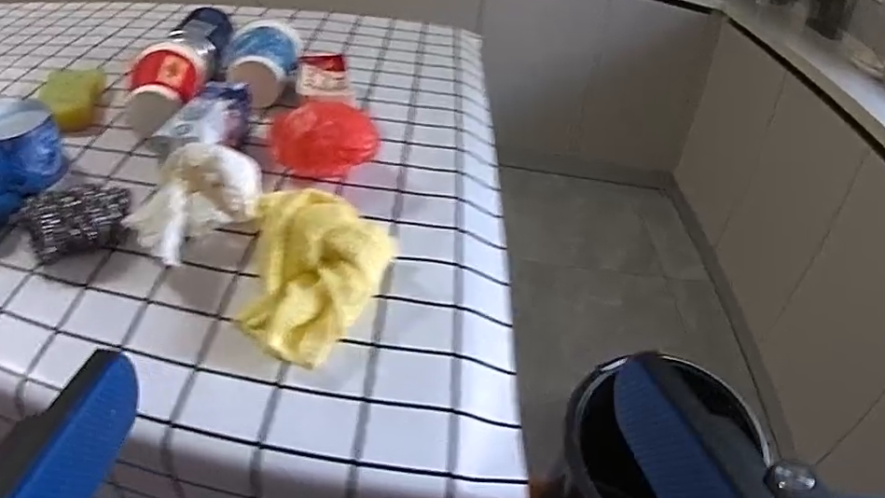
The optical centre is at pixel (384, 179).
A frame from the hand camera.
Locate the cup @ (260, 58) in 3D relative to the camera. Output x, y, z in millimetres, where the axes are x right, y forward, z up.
(-100, 508, 124)
